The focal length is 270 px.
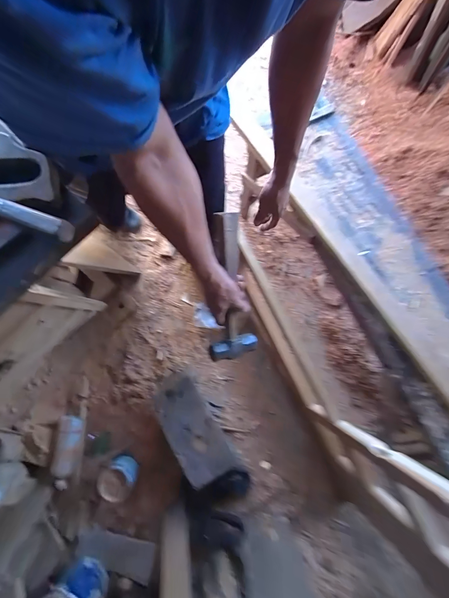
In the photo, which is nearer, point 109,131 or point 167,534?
point 109,131

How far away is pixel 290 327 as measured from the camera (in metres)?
1.270

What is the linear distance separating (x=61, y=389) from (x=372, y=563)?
1.365 meters

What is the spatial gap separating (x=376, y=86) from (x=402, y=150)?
0.478 meters

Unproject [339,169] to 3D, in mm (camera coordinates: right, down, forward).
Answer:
(357, -403, 861)

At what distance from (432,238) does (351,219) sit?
0.602 meters

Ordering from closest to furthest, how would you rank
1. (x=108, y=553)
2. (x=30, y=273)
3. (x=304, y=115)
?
(x=30, y=273)
(x=304, y=115)
(x=108, y=553)

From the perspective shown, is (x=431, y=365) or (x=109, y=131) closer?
(x=109, y=131)

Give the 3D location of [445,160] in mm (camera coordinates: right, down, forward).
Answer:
(914, -574, 1154)

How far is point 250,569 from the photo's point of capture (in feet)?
3.056

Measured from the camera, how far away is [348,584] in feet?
3.451

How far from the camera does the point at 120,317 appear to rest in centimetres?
106.5

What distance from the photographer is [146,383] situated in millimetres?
1178

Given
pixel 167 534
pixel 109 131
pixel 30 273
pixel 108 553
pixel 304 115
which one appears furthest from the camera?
pixel 108 553

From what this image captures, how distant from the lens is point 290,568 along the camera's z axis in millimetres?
877

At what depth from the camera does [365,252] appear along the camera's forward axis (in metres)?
0.800

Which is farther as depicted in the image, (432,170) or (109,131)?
(432,170)

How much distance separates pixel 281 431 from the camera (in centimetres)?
121.1

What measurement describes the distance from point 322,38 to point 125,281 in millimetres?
973

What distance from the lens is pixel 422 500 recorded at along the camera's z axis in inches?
22.50

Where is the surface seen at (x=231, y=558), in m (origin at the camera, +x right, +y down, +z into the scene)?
(0.024, 0.928, 0.987)

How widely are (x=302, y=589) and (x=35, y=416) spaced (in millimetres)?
1093

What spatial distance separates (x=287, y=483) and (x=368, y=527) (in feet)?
1.122
